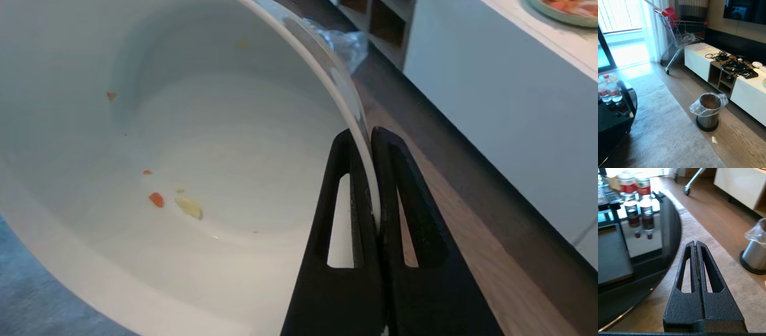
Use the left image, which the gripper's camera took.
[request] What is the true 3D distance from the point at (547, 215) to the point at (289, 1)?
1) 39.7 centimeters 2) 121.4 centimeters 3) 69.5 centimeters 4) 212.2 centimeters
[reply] 2
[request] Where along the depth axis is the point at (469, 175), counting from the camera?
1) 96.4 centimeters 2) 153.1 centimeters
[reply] 1
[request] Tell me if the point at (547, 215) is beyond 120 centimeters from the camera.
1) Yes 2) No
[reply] 2
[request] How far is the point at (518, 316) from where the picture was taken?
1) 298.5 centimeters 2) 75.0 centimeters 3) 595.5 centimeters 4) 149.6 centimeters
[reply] 2
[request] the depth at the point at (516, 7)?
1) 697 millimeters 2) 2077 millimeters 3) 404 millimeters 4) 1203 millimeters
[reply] 1
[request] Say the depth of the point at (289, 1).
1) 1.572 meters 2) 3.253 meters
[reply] 1
